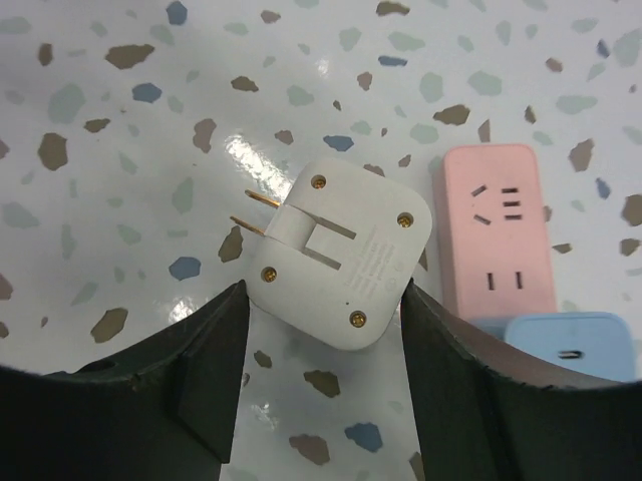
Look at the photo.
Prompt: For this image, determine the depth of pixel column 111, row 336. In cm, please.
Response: roughly 19.2 centimeters

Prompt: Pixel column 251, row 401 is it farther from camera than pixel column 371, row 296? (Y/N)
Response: Y

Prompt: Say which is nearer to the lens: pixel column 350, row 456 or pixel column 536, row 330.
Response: pixel column 536, row 330

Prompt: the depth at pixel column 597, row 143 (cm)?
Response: roughly 21.6 centimeters

